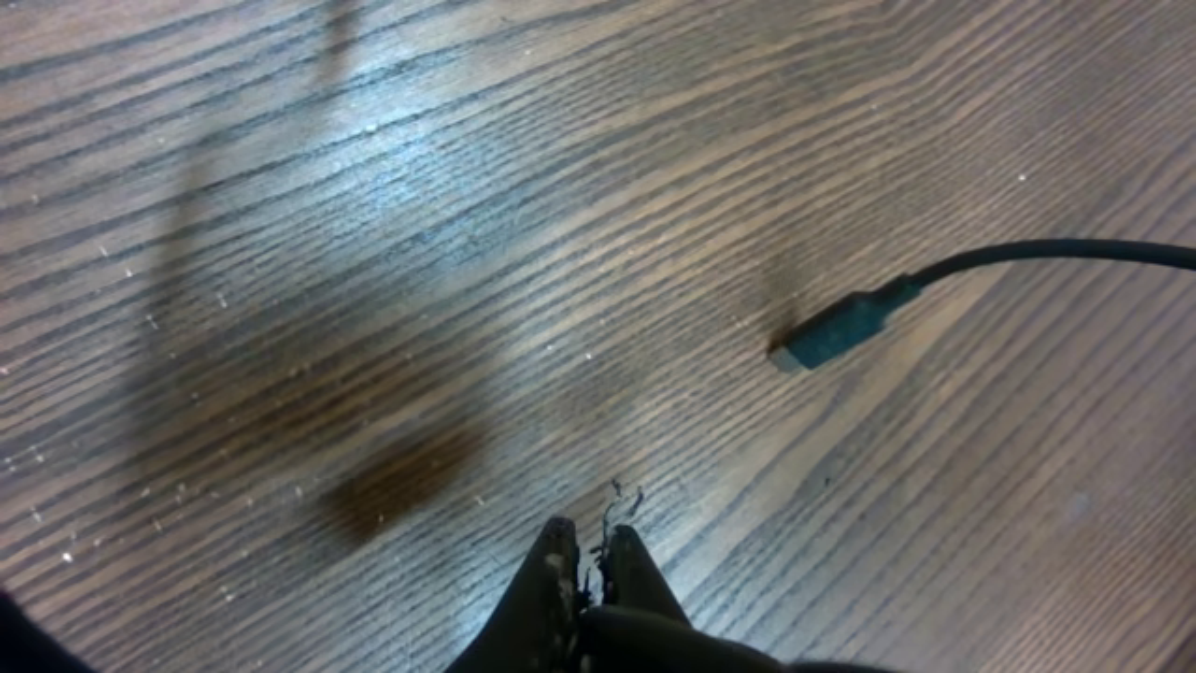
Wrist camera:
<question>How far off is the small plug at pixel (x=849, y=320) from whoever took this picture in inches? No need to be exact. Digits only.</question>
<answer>7</answer>
